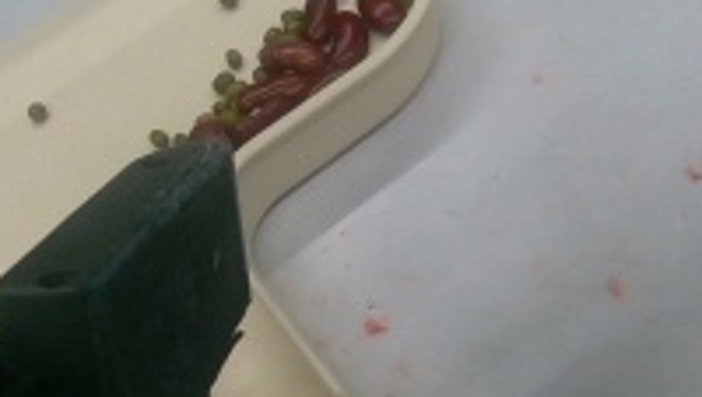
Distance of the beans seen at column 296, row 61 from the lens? From the lens, the beans seen at column 296, row 61 is about 18.3 cm away.
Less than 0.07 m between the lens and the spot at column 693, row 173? no
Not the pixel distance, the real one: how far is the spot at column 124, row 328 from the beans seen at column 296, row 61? The distance from the spot at column 124, row 328 to the beans seen at column 296, row 61 is 11.5 cm.
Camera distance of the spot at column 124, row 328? Relative to the camera, the spot at column 124, row 328 sits at a depth of 7.7 cm.
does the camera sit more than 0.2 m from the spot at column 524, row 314 no
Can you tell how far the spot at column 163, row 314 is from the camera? Relative to the camera, the spot at column 163, row 314 sits at a depth of 8.5 cm.
